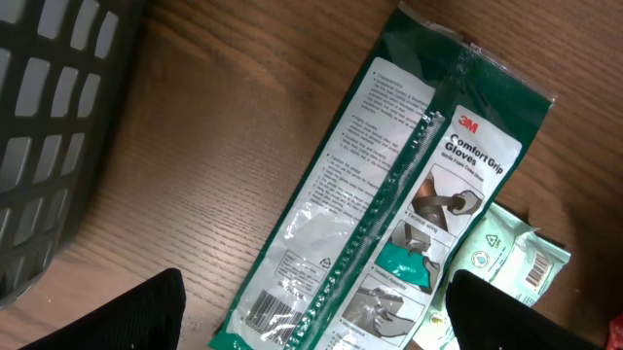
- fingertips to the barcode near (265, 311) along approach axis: 10.0 cm
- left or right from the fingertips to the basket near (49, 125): Left
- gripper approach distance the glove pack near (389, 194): 13.0 cm
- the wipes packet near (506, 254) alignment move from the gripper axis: Right: 14.5 cm, then down: 8.4 cm
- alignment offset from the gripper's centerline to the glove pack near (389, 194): Right: 5.6 cm, then down: 4.2 cm
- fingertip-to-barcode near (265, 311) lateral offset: Left: 3.6 cm
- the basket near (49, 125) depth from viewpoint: 16.5 cm
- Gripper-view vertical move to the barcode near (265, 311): Down
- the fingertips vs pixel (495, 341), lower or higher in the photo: Higher
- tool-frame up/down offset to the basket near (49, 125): Up: 2.3 cm
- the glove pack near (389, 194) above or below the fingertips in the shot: Above
